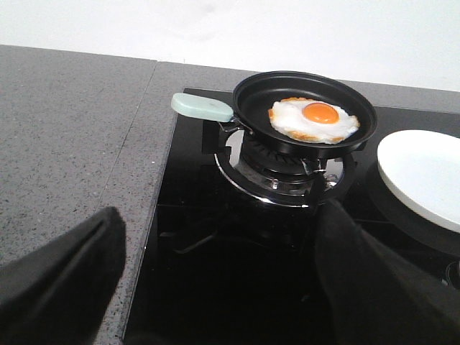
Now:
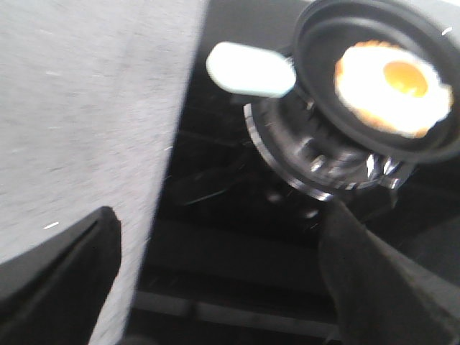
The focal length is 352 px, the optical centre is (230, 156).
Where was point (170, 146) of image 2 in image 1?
[161, 188]
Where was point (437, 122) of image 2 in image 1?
[350, 134]
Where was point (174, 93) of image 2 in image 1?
[161, 157]
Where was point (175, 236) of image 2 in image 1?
[168, 242]
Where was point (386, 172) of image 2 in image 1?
[318, 169]
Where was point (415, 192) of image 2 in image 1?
[360, 197]
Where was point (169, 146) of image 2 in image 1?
[160, 188]
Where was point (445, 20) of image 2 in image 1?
[363, 93]
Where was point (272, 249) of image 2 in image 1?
[247, 244]
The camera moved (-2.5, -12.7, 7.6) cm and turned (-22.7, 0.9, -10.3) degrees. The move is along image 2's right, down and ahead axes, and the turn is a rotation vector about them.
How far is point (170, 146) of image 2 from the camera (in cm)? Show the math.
In image 1: (161, 188)
Lens distortion: small
Corrected for the turn = (161, 188) rotated by (22.7, -0.9, 10.3) degrees = (160, 31)
Shift in y = 31 − 146 = -115 px
Pixels from centre = 31 − 156 = -125 px
Depth = (focal length × move down − pixels from centre × move ahead) / shift = (352 × (-12.7) − (-125) × 7.6) / (-115) = (-4470.4 − (-950)) / (-115) = -3520.4 / (-115) = 30.6 cm
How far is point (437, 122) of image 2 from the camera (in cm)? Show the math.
In image 1: (350, 134)
Lens distortion: small
Corrected for the turn = (350, 134) rotated by (22.7, -0.9, 10.3) degrees = (371, 9)
Shift in y = 9 − 122 = -113 px
Pixels from centre = 9 − 156 = -147 px
Depth = (focal length × move down − pixels from centre × move ahead) / shift = (352 × (-12.7) − (-147) × 7.6) / (-113) = (-4470.4 − (-1117.2)) / (-113) = -3353.2 / (-113) = 29.7 cm
